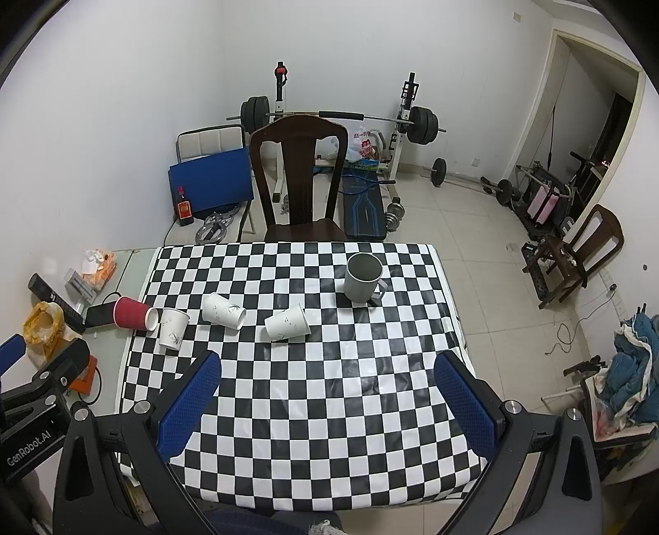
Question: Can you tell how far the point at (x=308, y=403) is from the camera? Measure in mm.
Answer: 489 millimetres

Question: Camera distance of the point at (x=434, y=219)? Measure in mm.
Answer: 2026 millimetres

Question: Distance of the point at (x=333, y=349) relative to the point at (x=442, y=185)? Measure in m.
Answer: 2.503 metres

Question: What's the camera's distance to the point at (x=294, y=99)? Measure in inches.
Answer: 70.1 inches

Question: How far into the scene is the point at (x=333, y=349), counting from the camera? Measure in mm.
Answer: 566 millimetres

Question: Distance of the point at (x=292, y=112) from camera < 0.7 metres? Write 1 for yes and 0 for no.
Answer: 0

